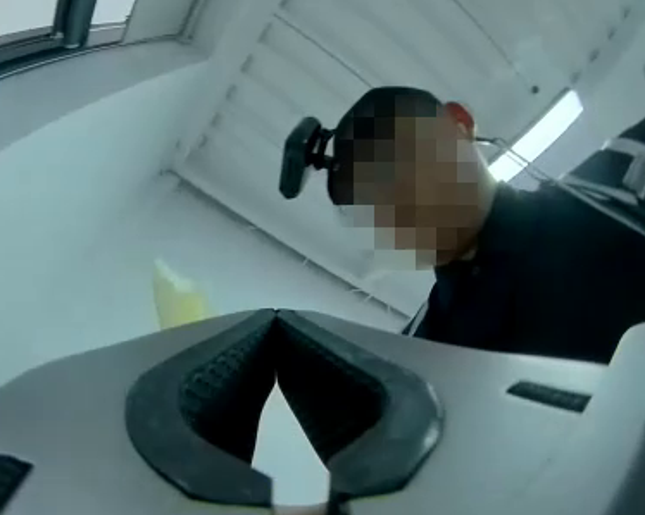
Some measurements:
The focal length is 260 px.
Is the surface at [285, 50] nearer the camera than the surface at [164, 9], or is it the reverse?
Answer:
the surface at [164, 9]
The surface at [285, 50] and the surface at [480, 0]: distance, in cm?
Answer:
about 123.8 centimeters
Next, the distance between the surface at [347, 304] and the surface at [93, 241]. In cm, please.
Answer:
about 211.7 centimeters
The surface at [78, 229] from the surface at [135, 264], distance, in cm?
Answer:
about 48.4 centimeters
